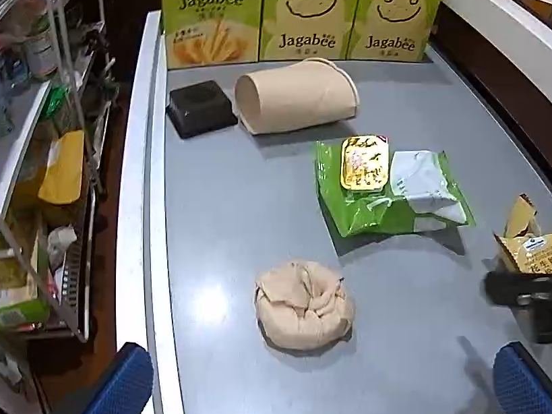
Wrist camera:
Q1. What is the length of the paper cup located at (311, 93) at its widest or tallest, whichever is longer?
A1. 10.1 cm

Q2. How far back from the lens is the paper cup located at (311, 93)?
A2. 32.2 cm

